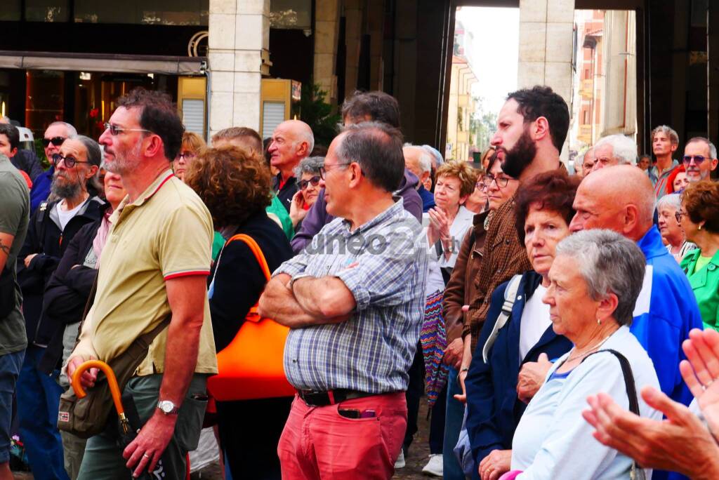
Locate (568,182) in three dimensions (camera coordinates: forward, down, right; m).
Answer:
(4.36, -0.24, 0.86)

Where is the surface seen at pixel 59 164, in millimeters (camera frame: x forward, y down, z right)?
(6781, -484, -1923)

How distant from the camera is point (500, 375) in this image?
14.0 ft

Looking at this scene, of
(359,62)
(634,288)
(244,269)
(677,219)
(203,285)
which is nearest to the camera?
(634,288)

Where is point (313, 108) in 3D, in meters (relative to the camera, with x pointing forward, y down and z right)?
(19.59, -2.44, -0.85)

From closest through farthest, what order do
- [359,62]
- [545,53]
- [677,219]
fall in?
[677,219]
[545,53]
[359,62]

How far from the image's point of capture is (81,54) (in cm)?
1792

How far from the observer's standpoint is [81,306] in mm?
5742

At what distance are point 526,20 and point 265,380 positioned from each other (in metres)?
12.5

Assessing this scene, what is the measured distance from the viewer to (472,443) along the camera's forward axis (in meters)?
4.27

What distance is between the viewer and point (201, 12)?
2836cm

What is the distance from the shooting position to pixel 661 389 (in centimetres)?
375

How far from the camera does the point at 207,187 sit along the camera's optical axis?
16.8 feet

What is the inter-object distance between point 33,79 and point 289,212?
21790 millimetres

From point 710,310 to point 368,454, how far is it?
2964 mm

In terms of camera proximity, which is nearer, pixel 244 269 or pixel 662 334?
pixel 662 334

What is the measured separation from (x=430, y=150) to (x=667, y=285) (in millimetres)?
5993

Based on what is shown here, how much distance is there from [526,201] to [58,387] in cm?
350

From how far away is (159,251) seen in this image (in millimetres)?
4203

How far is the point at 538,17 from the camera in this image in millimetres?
16344

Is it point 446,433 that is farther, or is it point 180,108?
point 180,108

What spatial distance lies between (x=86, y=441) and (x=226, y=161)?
1472 mm

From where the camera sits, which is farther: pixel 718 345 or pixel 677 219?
pixel 677 219
